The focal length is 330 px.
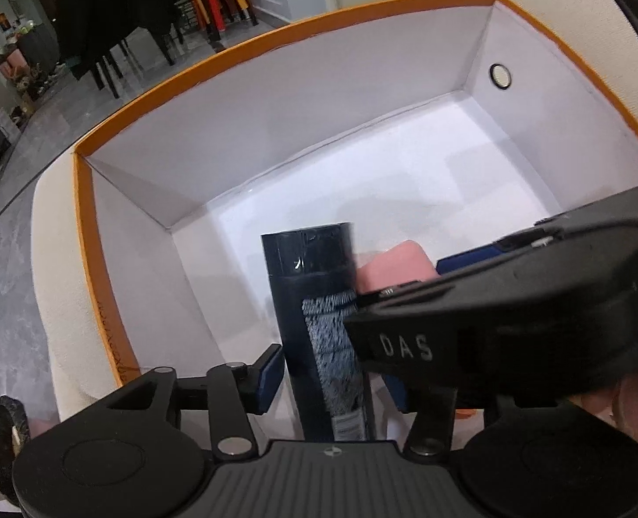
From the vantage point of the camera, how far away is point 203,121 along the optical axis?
16.3 cm

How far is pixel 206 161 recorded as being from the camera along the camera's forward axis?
0.192 m

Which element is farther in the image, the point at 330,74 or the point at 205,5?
the point at 205,5

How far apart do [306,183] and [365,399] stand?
0.154 meters

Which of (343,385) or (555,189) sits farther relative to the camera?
(555,189)

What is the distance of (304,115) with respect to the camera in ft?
0.657

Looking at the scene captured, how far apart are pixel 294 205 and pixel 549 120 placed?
20.1 cm

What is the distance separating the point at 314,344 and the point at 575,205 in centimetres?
22.4

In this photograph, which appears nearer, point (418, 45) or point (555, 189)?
point (418, 45)

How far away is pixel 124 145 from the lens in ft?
0.471

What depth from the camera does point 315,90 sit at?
0.603 feet

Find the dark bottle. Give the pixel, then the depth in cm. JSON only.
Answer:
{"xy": [317, 313], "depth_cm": 12.7}

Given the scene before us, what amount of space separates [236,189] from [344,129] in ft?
0.301

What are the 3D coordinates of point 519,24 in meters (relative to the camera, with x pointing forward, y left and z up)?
(0.150, -0.135, 0.165)

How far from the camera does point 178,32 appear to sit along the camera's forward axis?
165.6 centimetres

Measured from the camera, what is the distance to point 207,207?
22.9cm

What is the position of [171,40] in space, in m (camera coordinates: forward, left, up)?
(1.640, 0.980, 1.448)

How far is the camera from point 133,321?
0.393 feet
